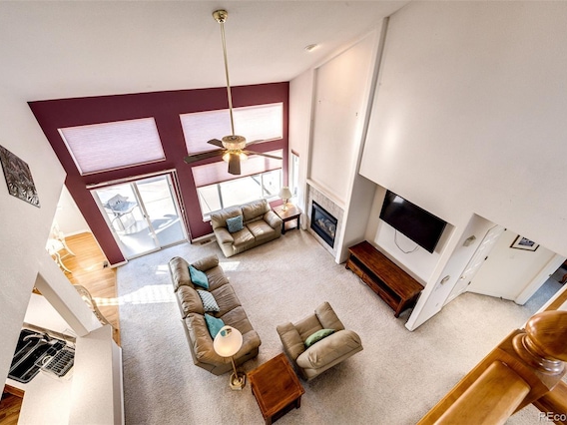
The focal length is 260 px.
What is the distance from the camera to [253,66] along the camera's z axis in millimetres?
4035

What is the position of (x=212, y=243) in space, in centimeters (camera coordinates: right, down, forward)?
(-177, 78, 636)

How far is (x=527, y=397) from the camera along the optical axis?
0.76 metres

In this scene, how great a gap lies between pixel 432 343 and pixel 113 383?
4.73m

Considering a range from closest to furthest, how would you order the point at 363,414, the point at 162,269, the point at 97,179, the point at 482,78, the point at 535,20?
the point at 535,20 → the point at 482,78 → the point at 363,414 → the point at 97,179 → the point at 162,269

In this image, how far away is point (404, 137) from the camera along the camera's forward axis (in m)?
3.49

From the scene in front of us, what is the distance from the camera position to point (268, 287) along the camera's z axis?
520cm

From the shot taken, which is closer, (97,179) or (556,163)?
(556,163)

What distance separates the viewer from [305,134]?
5.50 metres

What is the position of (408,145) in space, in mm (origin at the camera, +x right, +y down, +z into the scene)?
(1698, -914, 3475)

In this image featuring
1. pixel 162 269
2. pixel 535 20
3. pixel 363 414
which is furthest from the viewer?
pixel 162 269

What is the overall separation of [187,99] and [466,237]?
506 centimetres

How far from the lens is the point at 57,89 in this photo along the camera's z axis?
344cm

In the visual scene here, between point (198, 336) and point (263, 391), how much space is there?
3.66 ft

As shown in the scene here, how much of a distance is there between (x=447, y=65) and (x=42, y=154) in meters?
5.42

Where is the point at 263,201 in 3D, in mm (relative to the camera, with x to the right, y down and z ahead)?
(-522, -292, 6515)

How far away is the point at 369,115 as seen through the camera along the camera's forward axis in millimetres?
3920

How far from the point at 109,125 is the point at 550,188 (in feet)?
19.7

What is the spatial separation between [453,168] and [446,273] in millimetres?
1591

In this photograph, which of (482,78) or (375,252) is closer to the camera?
(482,78)

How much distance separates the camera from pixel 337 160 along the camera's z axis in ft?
16.2

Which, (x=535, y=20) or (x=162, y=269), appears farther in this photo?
(x=162, y=269)

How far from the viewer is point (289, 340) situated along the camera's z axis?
386cm
